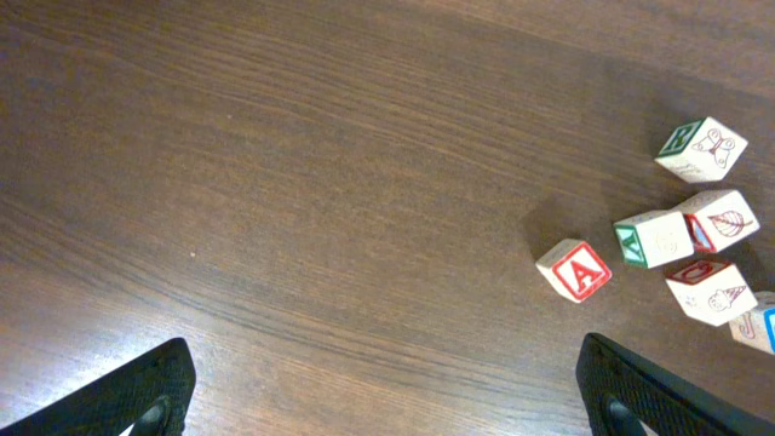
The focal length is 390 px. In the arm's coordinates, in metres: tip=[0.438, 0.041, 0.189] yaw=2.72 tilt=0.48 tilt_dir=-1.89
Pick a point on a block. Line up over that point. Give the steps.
Block: pixel (700, 151)
Going straight down, the gripper lands at: (400, 269)
Gap right in the image ≈ 0.193 m
Gap up in the image ≈ 0.081 m
Image right, in the arm's axes = (cos(yaw), sin(yaw)) = (cos(2.72), sin(2.72)) = (-0.912, 0.409)
Image up, in the arm's axes = (-sin(yaw), cos(yaw)) = (-0.409, -0.912)
Move = gap right × image right + gap up × image up = 0.193 × (-0.912, 0.409) + 0.081 × (-0.409, -0.912) = (-0.209, 0.005) m
New position = tip + move = (0.438, 0.041) + (-0.209, 0.005) = (0.229, 0.046) m
Distance to move = √((-0.209)² + 0.005²) = 0.209 m
Lined up before moving (within 0.02 m)? 0.209 ≥ 0.02, so no
